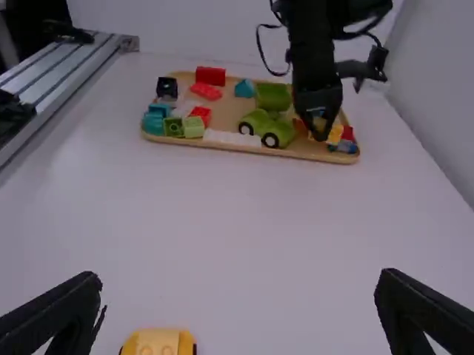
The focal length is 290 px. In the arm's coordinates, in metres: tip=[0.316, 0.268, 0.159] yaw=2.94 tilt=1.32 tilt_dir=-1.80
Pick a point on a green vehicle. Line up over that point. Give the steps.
Green vehicle: at (275, 129)
Where the gripper would land: below the image
Gap right in the image ≈ 0.079 m
Gap up in the image ≈ 0.372 m
Image right, in the arm's axes = (cos(yaw), sin(yaw)) = (cos(2.94), sin(2.94)) = (-0.980, 0.200)
Image up, in the arm's axes = (-sin(yaw), cos(yaw)) = (-0.200, -0.980)
Move = gap right × image right + gap up × image up = 0.079 × (-0.980, 0.200) + 0.372 × (-0.200, -0.980) = (-0.152, -0.349) m
Goal = tip + move = (0.316, 0.268) + (-0.152, -0.349) = (0.164, -0.081) m
Distance to move = √((-0.152)² + (-0.349)²) = 0.381 m
Already lined up (within 0.02 m)? 0.381 ≥ 0.02, so no
